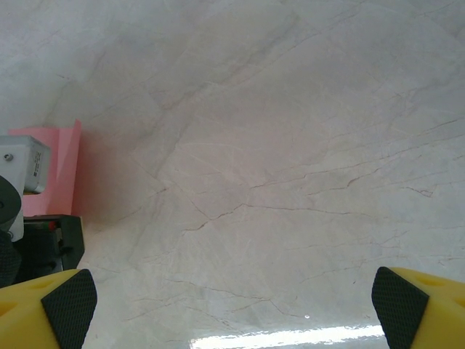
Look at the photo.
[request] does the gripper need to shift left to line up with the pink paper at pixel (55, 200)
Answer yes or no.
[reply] Yes
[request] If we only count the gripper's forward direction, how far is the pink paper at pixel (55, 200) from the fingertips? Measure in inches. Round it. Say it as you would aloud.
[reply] Seven inches
